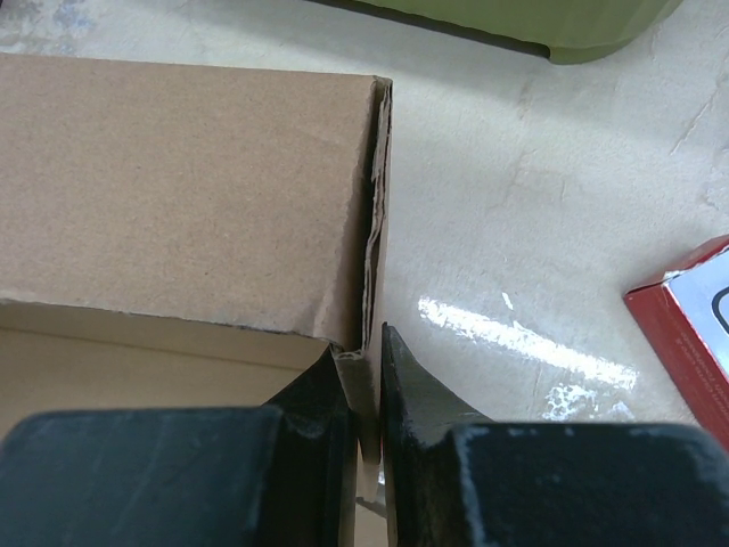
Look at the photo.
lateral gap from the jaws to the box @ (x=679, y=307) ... Right by 5.2 inches
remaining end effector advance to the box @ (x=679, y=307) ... 1.2 inches
